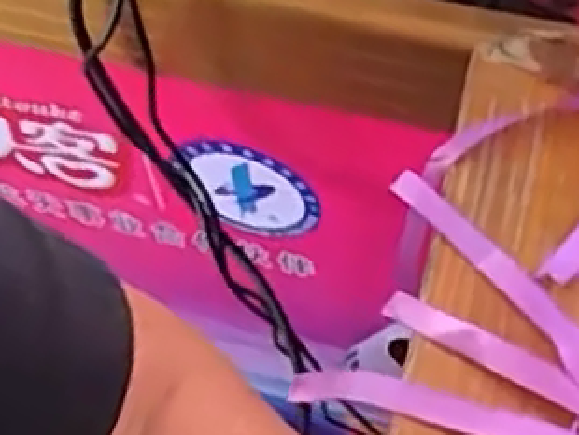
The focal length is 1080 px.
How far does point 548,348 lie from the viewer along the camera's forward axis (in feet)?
1.068

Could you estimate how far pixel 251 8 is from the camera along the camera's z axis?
463mm

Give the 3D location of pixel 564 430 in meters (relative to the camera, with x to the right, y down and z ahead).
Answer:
(0.078, 0.060, 0.306)

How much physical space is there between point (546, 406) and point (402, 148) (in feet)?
1.000

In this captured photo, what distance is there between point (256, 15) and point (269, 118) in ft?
0.293

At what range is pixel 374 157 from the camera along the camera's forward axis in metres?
0.596

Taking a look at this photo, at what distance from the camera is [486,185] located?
0.365 m

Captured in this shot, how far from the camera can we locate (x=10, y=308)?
263 mm

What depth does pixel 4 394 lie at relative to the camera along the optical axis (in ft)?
0.856

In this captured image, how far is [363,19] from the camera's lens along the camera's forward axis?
1.485 feet

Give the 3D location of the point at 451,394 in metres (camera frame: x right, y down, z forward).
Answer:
(0.048, 0.052, 0.326)

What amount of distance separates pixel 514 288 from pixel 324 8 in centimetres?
17.1

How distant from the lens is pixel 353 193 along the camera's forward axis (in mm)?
628

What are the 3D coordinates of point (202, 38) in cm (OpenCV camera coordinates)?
(-3.9, -8.1, 48.8)

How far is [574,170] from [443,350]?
7.8 centimetres

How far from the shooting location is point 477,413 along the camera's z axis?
0.318 metres
